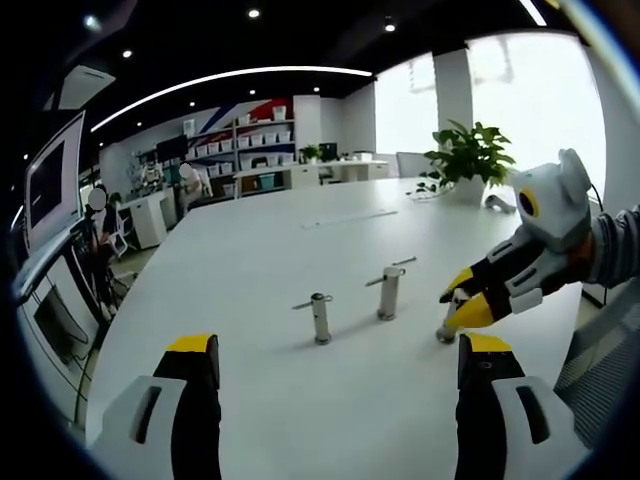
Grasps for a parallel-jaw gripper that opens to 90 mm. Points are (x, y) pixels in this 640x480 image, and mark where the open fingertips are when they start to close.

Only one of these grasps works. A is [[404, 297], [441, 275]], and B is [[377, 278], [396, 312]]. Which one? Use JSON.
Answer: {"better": "B", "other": "finger_hits_object"}

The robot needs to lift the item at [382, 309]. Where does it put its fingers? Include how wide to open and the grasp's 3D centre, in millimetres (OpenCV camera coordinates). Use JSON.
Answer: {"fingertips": [[363, 286], [412, 303]], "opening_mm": 63, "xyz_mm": [61, 57, 232]}

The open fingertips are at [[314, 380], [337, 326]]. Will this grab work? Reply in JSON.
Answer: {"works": false, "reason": "finger_hits_object"}

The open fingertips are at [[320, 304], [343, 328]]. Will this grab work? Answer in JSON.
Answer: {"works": true}

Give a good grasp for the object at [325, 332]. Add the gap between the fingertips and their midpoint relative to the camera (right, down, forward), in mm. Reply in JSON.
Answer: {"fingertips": [[280, 322], [349, 315]], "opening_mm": 70, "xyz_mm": [-19, 75, 205]}

